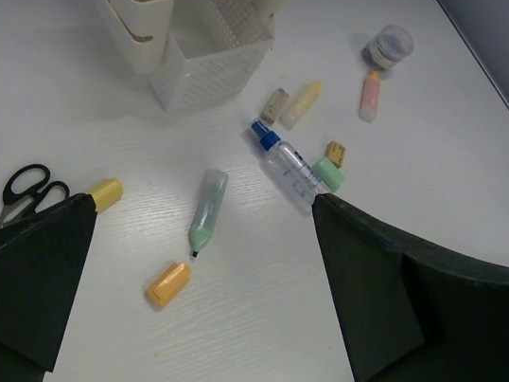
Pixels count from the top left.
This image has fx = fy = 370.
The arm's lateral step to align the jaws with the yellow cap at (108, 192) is ten centimetres to the left.
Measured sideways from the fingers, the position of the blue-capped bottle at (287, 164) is nine centimetres to the right.
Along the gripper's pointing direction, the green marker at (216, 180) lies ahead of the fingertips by seventeen centimetres.
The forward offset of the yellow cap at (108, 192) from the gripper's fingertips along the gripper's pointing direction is thirteen centimetres.
